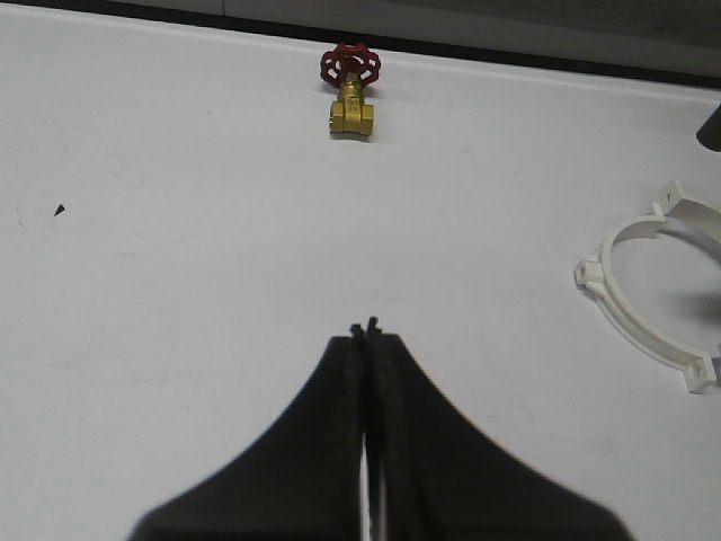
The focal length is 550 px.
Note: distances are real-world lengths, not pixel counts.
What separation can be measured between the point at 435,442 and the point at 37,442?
0.279m

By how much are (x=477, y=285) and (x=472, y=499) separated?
333 mm

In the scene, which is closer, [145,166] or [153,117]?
[145,166]

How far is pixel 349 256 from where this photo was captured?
38.7cm

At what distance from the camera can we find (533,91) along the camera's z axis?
54.6cm

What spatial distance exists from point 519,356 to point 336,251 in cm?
14.1

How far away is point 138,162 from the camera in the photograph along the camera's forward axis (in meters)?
0.407

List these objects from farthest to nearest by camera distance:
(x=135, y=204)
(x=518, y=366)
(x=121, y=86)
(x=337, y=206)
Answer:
(x=121, y=86) > (x=337, y=206) > (x=135, y=204) > (x=518, y=366)

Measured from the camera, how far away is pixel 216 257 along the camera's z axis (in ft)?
1.208

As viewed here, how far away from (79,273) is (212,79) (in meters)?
0.214

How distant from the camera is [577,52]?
0.572 metres

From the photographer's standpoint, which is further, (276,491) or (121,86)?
(121,86)

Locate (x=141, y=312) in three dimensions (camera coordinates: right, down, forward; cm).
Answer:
(-13.3, 4.1, 33.5)

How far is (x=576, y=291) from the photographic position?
0.401 metres

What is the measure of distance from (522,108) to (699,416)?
0.986 feet

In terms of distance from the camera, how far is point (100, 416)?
29.5cm

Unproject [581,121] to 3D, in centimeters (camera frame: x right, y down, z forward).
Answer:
(21.0, -11.8, 52.9)

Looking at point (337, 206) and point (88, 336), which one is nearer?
point (88, 336)

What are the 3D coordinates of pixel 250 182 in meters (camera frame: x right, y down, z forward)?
(-0.083, -0.048, 0.414)

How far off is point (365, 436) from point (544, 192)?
391 millimetres

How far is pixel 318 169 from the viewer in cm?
43.4

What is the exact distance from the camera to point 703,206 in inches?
17.16

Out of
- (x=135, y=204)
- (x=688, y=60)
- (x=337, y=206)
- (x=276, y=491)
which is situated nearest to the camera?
(x=276, y=491)
